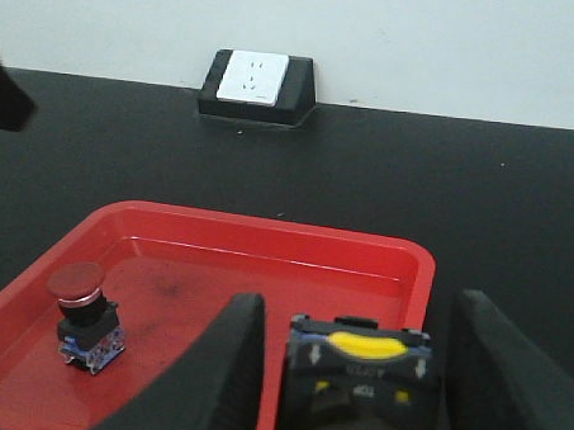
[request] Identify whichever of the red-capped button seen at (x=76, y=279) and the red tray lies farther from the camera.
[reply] red tray
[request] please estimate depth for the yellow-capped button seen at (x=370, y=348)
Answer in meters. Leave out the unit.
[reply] 0.109
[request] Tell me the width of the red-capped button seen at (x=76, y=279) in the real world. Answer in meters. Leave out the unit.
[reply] 0.038
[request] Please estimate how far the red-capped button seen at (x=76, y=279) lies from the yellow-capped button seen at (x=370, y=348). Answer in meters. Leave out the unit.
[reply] 0.394
